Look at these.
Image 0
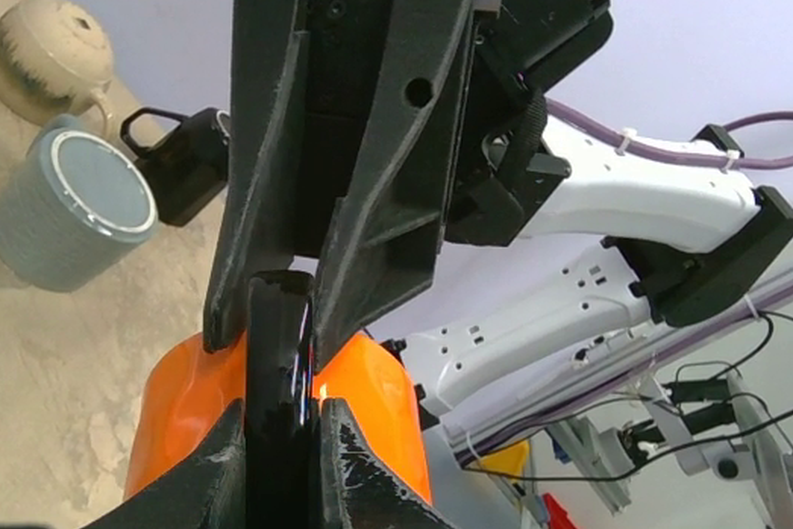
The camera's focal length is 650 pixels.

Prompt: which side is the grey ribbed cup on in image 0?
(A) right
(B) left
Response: B

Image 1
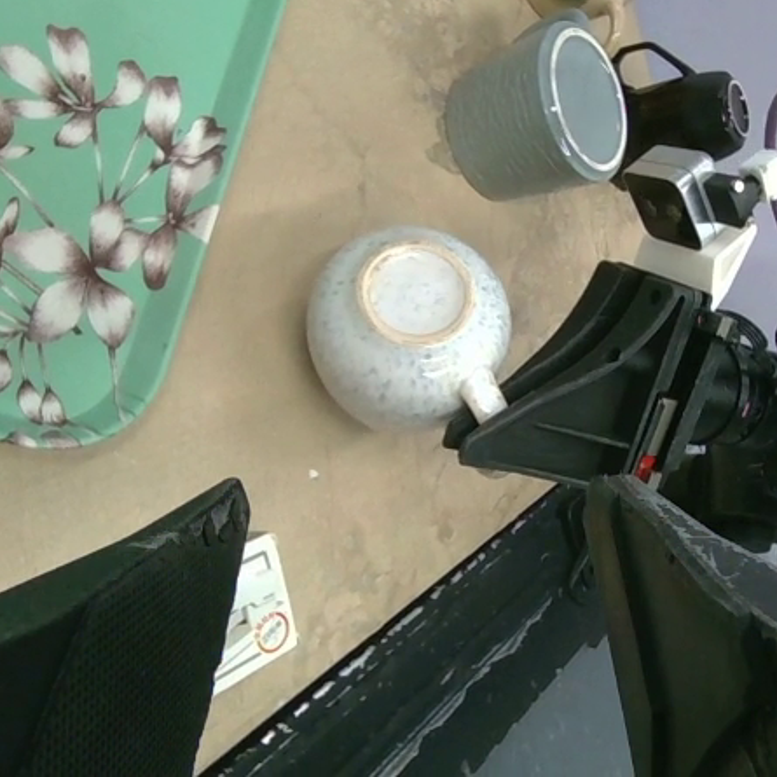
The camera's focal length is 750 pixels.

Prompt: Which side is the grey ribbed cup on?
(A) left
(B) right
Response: B

